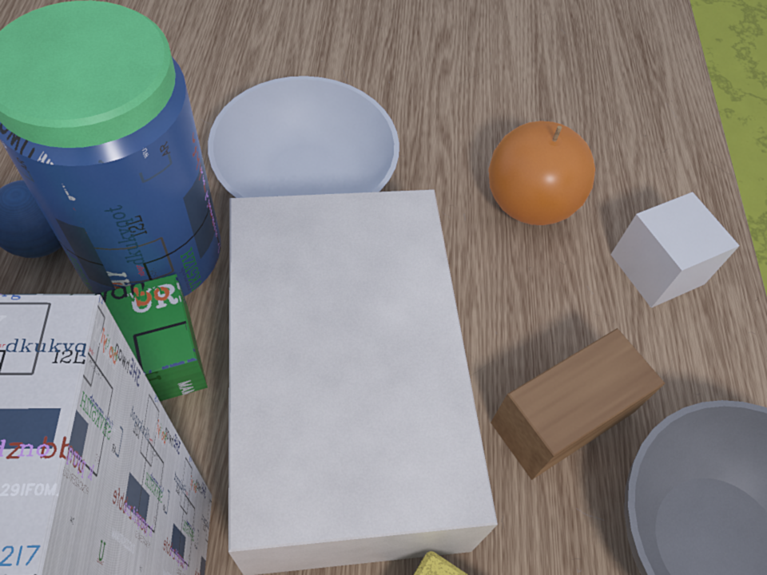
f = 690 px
Seen from the camera, the ball at (x=24, y=224) lies at a depth of 35.7 cm.
Weighing the point at (x=381, y=27) against the point at (x=1, y=98) for camera distance, the nearer is the point at (x=1, y=98).
Between the block at (x=574, y=402) and the bowl at (x=303, y=140), the nearer to the camera turns out to be the block.
The depth of the box at (x=347, y=386) is 29.8 cm.
The z-distance from the camera to the point at (x=701, y=283) is 40.7 cm.
The photo places the point at (x=634, y=259) at a depth of 40.0 cm.
Out of the point at (x=311, y=469) and the point at (x=359, y=199), closest to the camera is the point at (x=311, y=469).
